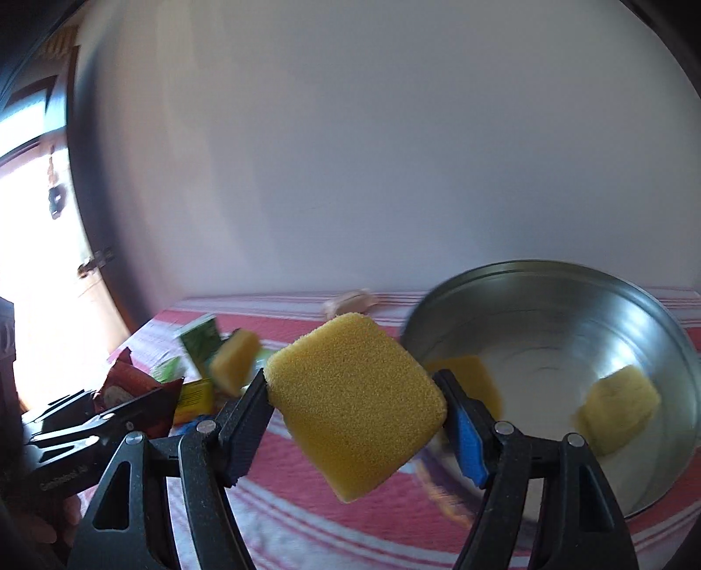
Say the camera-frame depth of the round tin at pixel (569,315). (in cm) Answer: 20.5 cm.
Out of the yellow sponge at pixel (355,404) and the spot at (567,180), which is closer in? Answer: The yellow sponge at pixel (355,404).
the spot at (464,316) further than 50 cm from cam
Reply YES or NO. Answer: NO.
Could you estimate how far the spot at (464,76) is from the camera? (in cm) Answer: 20.1 cm.
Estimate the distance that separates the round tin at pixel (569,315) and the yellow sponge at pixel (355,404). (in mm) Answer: 242 mm.
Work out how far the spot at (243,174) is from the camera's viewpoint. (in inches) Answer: 14.2 in.
